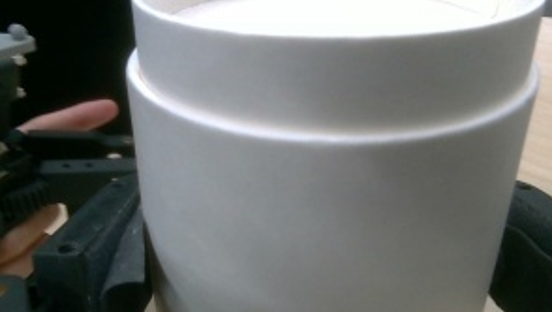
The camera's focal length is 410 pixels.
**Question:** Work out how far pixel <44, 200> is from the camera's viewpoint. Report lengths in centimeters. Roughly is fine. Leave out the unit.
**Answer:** 19

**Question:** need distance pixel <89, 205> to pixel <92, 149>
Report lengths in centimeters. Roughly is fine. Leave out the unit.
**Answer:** 14

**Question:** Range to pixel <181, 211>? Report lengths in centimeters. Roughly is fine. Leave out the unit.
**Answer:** 6

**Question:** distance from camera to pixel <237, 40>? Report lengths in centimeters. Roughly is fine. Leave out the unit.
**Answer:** 5

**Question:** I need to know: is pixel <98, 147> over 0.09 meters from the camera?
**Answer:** Yes.

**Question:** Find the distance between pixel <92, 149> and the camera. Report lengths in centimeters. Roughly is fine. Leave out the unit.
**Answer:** 21

